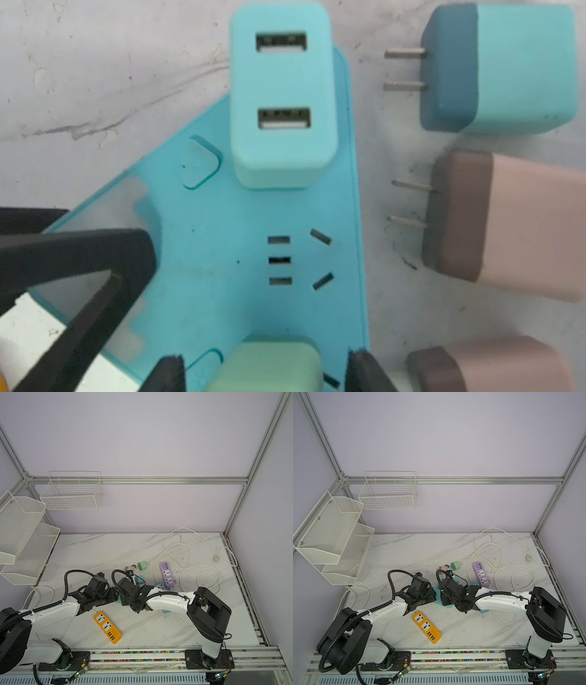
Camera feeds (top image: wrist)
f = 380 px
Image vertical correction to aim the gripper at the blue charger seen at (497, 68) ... up
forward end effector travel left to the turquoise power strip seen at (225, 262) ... 4 centimetres
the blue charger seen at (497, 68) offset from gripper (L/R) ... right: 8 centimetres
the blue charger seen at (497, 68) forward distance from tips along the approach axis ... 7 centimetres
